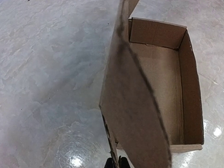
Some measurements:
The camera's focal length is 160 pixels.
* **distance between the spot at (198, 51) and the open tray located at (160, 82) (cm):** 11.4
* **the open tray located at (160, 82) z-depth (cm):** 23.6
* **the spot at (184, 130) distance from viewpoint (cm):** 19.7
